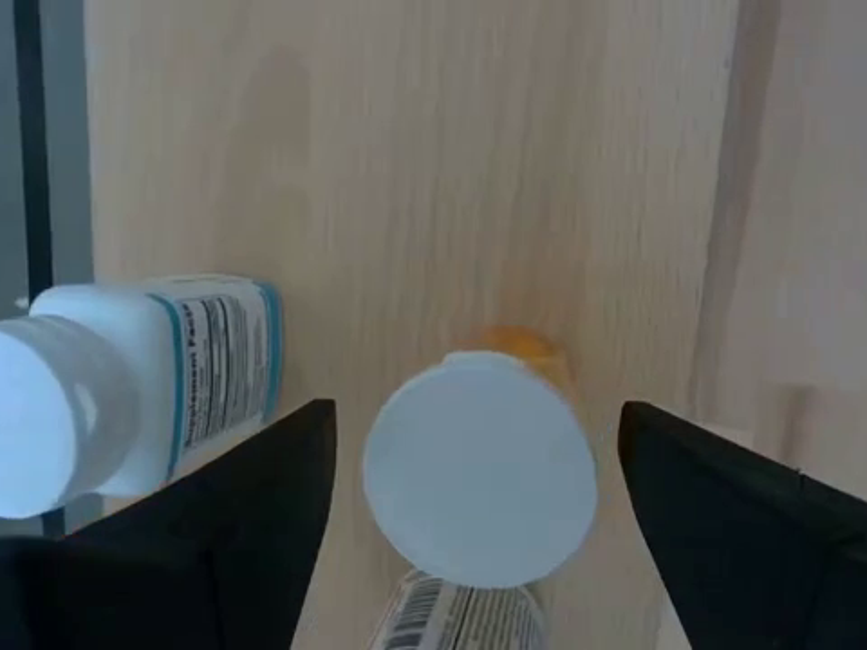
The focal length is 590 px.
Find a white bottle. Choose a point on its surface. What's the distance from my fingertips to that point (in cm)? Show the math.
Where the fingertips would meet: at (491, 434), depth: about 11.0 cm
White bottle: at (91, 394), depth: about 10.3 cm
Forward = object depth - fingertip depth = 10.3 - 11.0 = -0.7 cm
Right of the fingertips: about -7.2 cm
Down from the fingertips: about -0.8 cm
Distance = sqrt(forward^2 + right^2 + down^2) = sqrt((-0.7)^2 + (-7.2)^2 + (-0.8)^2) = 7.3 cm
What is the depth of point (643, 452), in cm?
9.7
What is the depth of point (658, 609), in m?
0.17
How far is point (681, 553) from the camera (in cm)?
8.6
